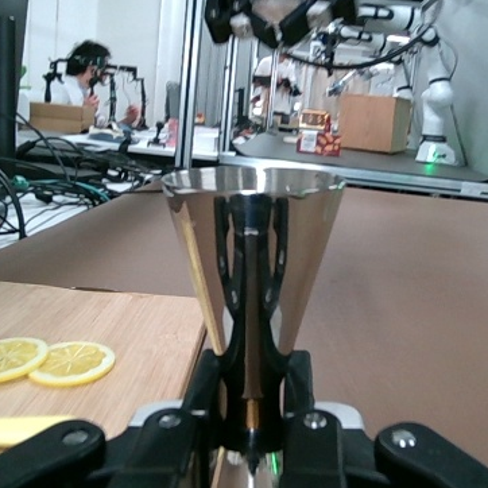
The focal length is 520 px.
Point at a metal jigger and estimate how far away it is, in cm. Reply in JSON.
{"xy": [251, 225], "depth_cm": 11.1}
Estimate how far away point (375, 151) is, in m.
3.08
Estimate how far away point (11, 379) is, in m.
0.34
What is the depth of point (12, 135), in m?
1.03
